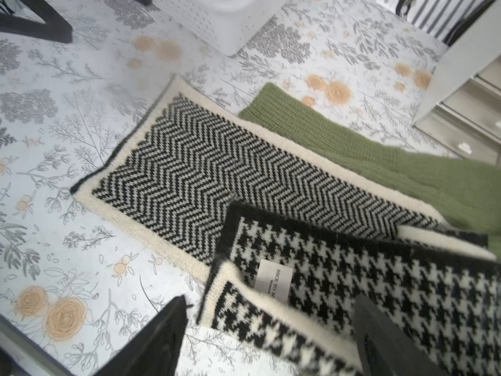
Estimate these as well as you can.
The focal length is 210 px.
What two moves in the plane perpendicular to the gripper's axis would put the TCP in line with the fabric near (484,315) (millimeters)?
right: 256, down: 152

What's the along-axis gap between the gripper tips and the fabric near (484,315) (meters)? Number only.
0.101

